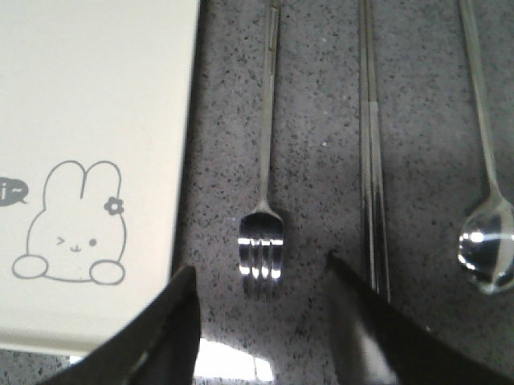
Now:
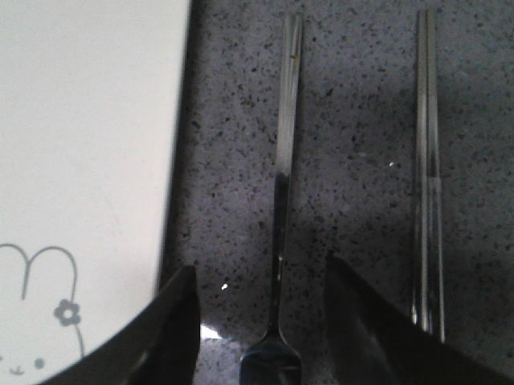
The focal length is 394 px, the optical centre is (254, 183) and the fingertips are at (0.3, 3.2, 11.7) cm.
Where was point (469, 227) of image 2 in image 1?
[400, 136]
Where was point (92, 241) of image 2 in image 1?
[132, 156]
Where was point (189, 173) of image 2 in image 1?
[201, 109]
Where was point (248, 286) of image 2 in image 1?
[244, 184]
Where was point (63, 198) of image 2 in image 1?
[111, 127]
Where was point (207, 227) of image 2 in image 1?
[214, 145]
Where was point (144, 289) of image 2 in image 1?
[170, 188]
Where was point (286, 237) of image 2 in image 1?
[271, 149]
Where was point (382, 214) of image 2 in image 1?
[338, 131]
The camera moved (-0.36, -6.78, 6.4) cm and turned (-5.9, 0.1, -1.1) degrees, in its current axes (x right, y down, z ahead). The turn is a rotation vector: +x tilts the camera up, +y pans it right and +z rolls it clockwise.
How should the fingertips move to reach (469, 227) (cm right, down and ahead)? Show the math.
In image 1: (400, 136)
Lens distortion: small
With the camera's turn undone = (400, 136) rotated by (5.9, -0.1, 1.1) degrees = (403, 97)
Shift in y = 97 - 227 = -130 px
Pixels from centre = 97 - 183 = -86 px
Depth = (focal length · move down - pixels from centre · move ahead) / shift = (394 · (-6.78) - (-86) · 6.4) / (-130) = (-2671.32 - (-550.4)) / (-130) = -2120.92 / (-130) = 16.3 cm
Right of the camera = (x - centre x) · depth / focal length = (469 - 254) · 16.3 / 394 = 8.9 cm
Down from the camera = (y - centre y) · depth / focal length = (227 - 183) · 16.3 / 394 = 1.8 cm
Offset = (right, down, depth) - fingertips = (8.9, 1.8, 16.3) - (0.3, 3.2, 11.7) = (8.6, -1.4, 4.6) cm
Would closing now pinch that exact spot? no
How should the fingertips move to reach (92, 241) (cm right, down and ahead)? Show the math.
In image 1: (132, 156)
Lens distortion: small
With the camera's turn undone = (132, 156) rotated by (5.9, -0.1, 1.1) degrees = (131, 112)
Shift in y = 112 - 241 = -129 px
Pixels from centre = 112 - 183 = -71 px
Depth = (focal length · move down - pixels from centre · move ahead) / shift = (394 · (-6.78) - (-71) · 6.4) / (-129) = (-2671.32 - (-454.4)) / (-129) = -2216.92 / (-129) = 17.2 cm
Right of the camera = (x - centre x) · depth / focal length = (92 - 254) · 17.2 / 394 = -7.1 cm
Down from the camera = (y - centre y) · depth / focal length = (241 - 183) · 17.2 / 394 = 2.5 cm
Offset = (right, down, depth) - fingertips = (-7.1, 2.5, 17.2) - (0.3, 3.2, 11.7) = (-7.4, -0.7, 5.5) cm
Would closing now pinch that exact spot? no
